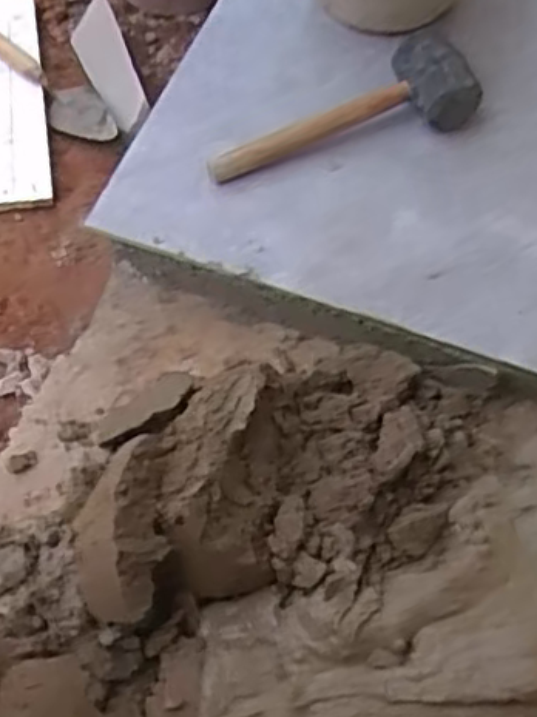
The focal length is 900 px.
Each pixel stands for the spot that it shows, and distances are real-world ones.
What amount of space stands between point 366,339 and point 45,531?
0.355 meters

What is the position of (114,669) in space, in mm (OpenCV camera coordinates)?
(-126, 255, 725)

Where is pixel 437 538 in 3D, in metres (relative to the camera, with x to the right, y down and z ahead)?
(0.145, 0.155, 0.767)

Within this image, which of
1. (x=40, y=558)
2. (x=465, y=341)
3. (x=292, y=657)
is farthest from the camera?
(x=465, y=341)

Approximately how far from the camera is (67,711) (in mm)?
683

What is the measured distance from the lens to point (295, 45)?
1.114 metres

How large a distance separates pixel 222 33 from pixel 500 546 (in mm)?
688

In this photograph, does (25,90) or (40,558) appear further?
(25,90)

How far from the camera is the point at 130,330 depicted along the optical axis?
923 mm

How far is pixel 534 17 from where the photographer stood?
1.086 meters

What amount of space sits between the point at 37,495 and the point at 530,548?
0.447 meters

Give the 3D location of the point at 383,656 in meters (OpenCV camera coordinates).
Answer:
(0.092, 0.239, 0.712)

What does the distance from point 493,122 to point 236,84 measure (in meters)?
0.295

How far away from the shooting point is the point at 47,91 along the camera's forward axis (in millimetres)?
1531

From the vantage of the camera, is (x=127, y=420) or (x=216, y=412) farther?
(x=127, y=420)

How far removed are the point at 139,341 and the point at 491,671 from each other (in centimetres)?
46.1

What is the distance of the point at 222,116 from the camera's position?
1.019 metres

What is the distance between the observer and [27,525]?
815mm

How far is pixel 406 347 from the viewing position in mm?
883

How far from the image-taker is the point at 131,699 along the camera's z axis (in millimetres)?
732

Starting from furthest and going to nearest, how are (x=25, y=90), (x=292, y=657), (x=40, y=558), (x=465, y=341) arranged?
1. (x=25, y=90)
2. (x=465, y=341)
3. (x=40, y=558)
4. (x=292, y=657)

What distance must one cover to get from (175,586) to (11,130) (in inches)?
39.89
